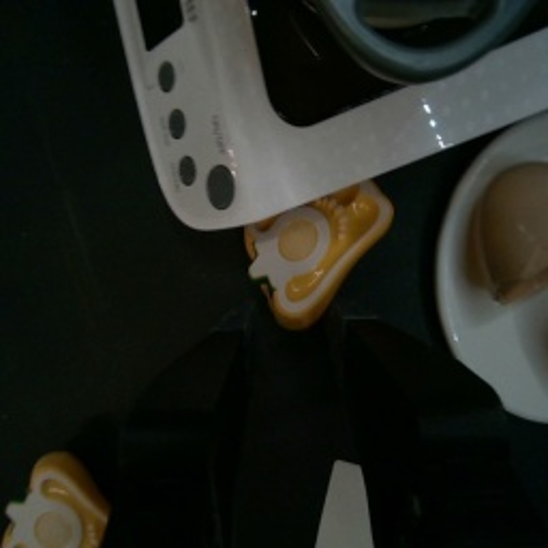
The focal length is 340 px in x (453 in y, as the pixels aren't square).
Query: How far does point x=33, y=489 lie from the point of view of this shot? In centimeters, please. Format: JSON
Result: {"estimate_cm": 16.1}
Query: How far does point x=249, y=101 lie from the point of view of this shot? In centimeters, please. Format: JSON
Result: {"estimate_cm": 11.6}
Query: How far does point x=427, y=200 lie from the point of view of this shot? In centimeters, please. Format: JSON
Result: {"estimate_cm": 15.4}
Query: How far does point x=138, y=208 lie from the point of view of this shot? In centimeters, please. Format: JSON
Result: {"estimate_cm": 17.2}
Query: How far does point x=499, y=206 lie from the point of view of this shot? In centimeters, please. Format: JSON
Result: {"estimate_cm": 12.5}
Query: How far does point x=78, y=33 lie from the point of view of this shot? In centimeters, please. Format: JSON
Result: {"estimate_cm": 17.4}
